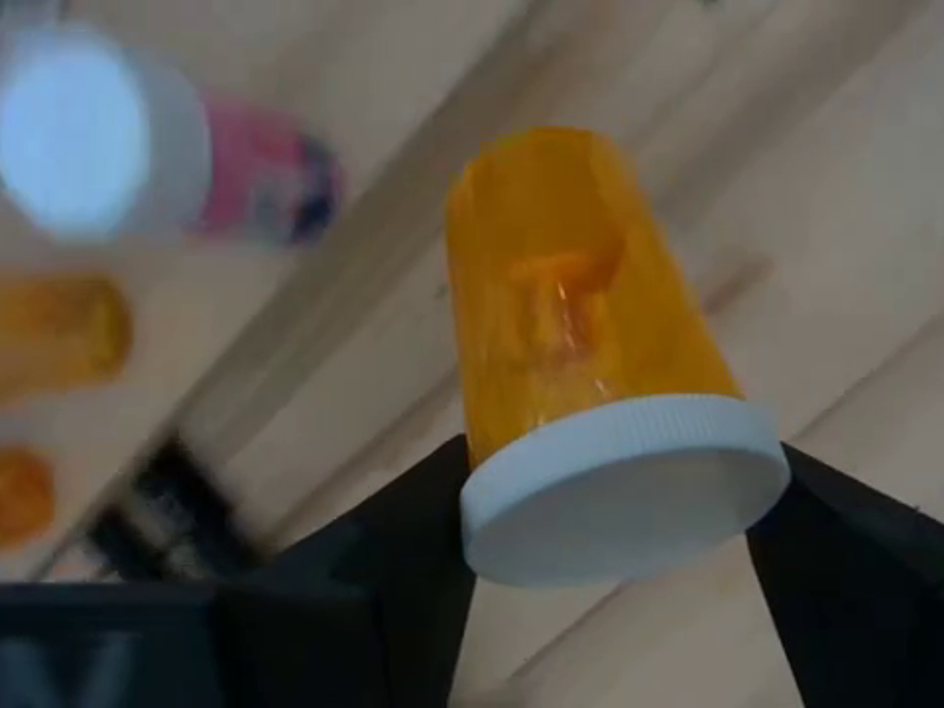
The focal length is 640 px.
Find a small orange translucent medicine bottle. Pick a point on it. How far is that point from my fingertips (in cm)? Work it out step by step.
Where the fingertips would meet: at (622, 471), depth ≈ 11.0 cm
Small orange translucent medicine bottle: at (630, 461), depth ≈ 7.3 cm
Forward = object depth − fingertip depth = 7.3 − 11.0 = -3.7 cm
Right of the fingertips ≈ -0.2 cm
Down from the fingertips ≈ -0.7 cm
Total distance = √(forward² + right² + down²) = √((-3.7)² + (-0.2)² + (-0.7)²) = 3.8 cm
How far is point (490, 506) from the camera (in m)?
0.077
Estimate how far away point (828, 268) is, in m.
0.306
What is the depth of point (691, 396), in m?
0.077
